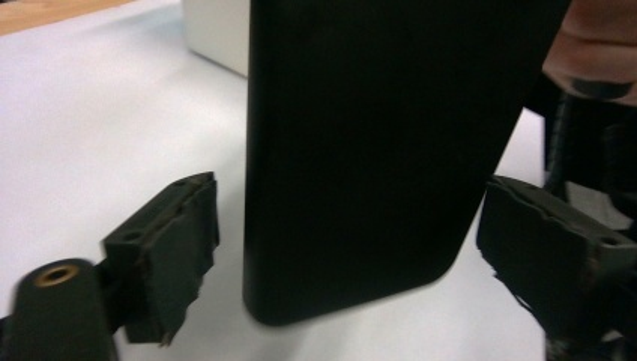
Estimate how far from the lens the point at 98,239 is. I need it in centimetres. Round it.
19 centimetres
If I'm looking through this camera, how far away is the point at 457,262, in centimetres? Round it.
24 centimetres
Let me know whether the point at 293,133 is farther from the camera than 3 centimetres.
Yes
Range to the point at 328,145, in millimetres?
74 millimetres
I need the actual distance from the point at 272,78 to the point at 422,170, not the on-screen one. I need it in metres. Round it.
0.05 metres
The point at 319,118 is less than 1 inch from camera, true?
No
